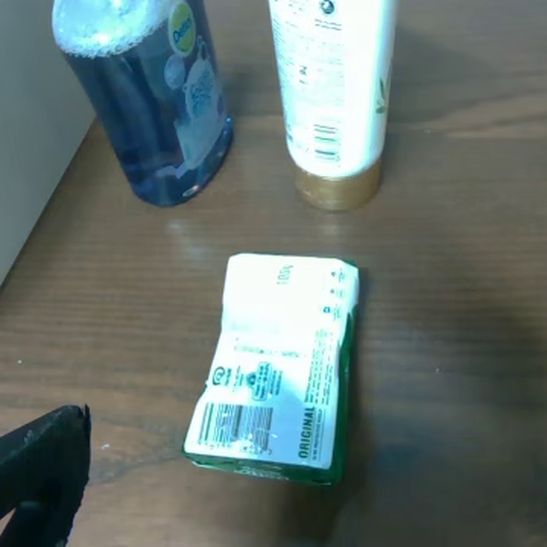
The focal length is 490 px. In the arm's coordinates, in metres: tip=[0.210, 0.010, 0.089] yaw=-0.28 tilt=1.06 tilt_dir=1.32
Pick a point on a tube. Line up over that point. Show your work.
Tube: pixel (330, 32)
Going straight down, the gripper lands at: (343, 534)
Offset right in the picture ≈ 0.000 m
Offset up in the picture ≈ 0.151 m
Picture right, in the arm's axes = (cos(yaw), sin(yaw)) = (cos(-0.28), sin(-0.28)) = (0.961, -0.276)
Picture up, in the arm's axes = (-sin(yaw), cos(yaw)) = (0.276, 0.961)
Move = offset right × picture right + offset up × picture up = 0.000 × (0.961, -0.276) + 0.151 × (0.276, 0.961) = (0.042, 0.145) m
New position = tip + move = (0.210, 0.010) + (0.042, 0.145) = (0.252, 0.155) m
Distance to move = √(0.042² + 0.145²) = 0.151 m
Lined up before the move (within 0.02 m)? 0.151 ≥ 0.02, so no
